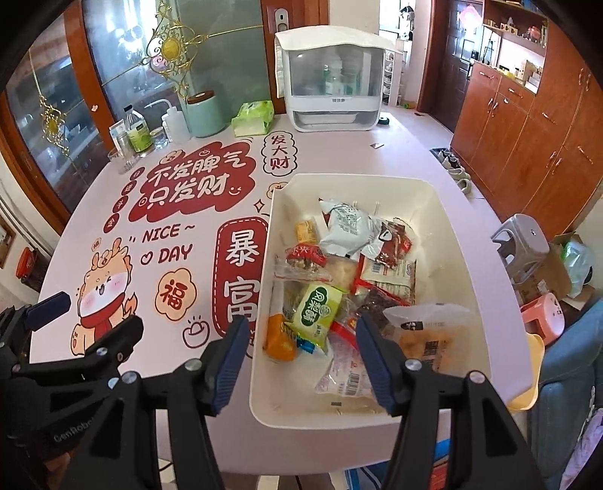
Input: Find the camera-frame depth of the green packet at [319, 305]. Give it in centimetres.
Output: 24.1 cm
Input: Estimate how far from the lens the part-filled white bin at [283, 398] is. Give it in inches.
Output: 9.4 in
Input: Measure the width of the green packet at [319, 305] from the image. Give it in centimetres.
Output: 4.0 cm
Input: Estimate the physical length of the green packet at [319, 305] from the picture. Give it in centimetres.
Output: 6.4 cm
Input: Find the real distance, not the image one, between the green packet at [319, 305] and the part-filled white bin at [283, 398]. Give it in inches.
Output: 4.9 in
